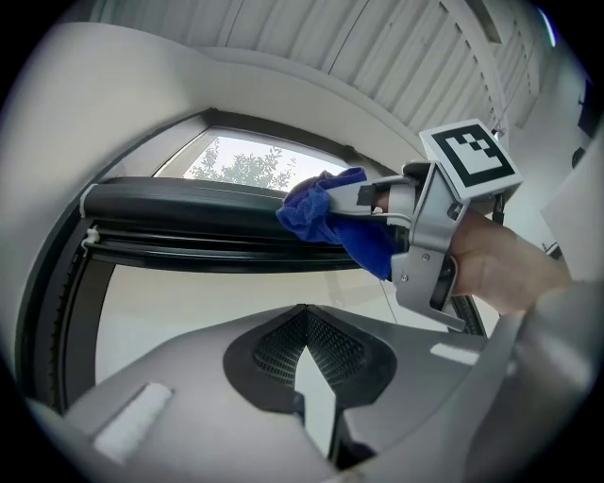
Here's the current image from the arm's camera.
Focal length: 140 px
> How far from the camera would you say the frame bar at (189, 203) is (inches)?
5.5 inches.
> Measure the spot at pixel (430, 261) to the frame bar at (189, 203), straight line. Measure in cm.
23.7 centimeters.
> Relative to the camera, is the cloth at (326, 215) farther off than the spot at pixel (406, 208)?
Yes.
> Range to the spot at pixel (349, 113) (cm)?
73.5 centimeters.
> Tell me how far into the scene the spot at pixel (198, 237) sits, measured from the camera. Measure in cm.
15.3 centimeters.
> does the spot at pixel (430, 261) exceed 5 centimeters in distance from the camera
Yes.
